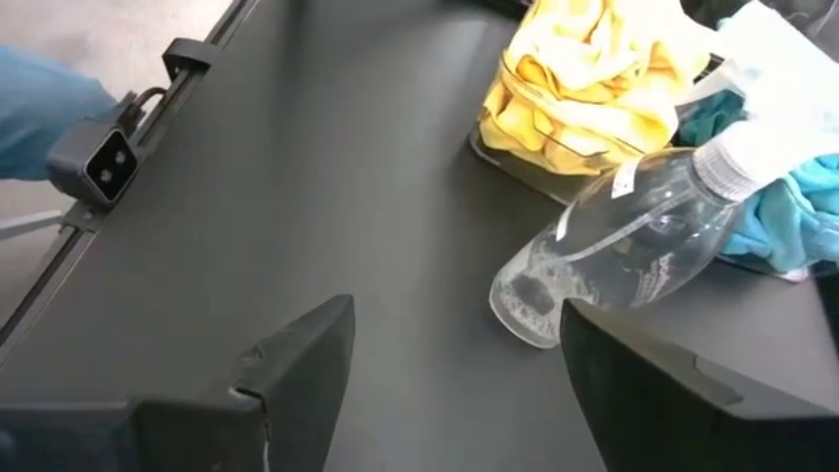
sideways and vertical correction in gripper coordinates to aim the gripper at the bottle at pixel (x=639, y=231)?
right by 0.108 m / down by 0.022 m
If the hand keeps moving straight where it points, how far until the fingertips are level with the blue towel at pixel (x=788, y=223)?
approx. 0.284 m
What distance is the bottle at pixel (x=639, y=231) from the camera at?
approx. 0.232 m
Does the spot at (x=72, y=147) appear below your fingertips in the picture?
no
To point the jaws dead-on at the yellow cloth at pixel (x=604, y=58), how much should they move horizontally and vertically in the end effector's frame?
right by 0.144 m / up by 0.073 m
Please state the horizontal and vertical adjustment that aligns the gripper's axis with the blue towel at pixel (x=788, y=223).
right by 0.336 m / down by 0.071 m
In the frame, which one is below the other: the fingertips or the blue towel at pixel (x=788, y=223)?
the fingertips
